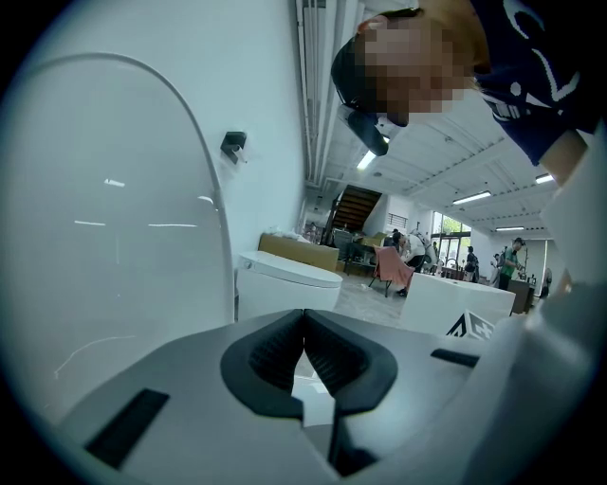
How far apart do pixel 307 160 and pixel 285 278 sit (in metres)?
3.290

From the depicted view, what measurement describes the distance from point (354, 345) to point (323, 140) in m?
3.096

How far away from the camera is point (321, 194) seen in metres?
4.486

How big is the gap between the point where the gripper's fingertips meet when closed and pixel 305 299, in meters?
0.773

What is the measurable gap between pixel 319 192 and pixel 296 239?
3.369 metres

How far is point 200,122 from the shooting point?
41.8cm

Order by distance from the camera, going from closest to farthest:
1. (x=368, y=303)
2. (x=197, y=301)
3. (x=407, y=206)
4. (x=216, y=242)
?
(x=197, y=301)
(x=216, y=242)
(x=368, y=303)
(x=407, y=206)

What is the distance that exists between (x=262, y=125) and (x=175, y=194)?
1.143 m

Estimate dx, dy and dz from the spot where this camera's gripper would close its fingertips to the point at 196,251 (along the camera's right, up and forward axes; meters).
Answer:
(-0.171, 0.037, 0.082)

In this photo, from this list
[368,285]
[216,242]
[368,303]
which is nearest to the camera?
[216,242]

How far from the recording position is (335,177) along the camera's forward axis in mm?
4102

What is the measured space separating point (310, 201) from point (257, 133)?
3.722 metres

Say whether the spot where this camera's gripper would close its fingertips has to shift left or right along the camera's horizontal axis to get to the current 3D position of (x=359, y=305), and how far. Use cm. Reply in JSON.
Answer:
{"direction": "right", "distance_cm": 76.9}

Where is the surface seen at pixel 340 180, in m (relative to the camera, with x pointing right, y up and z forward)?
(1.172, 1.849, 4.098)

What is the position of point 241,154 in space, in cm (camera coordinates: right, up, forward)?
(-30.8, 43.6, 62.8)

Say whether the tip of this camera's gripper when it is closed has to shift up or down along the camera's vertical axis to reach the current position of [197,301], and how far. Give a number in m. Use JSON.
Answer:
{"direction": "down", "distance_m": 0.040}

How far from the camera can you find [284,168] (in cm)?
177.3

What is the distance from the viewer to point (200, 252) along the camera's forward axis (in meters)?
0.198

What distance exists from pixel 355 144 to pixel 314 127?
1104 mm

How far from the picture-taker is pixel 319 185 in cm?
436.9

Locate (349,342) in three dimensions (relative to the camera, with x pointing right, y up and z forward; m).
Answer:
(0.025, -0.053, 0.064)

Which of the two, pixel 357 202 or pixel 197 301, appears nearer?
pixel 197 301

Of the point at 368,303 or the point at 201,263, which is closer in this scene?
the point at 201,263

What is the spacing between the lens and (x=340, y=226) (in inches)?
180.60

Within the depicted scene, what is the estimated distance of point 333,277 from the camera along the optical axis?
0.956 metres

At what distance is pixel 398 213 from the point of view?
4171 millimetres

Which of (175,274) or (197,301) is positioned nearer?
(175,274)
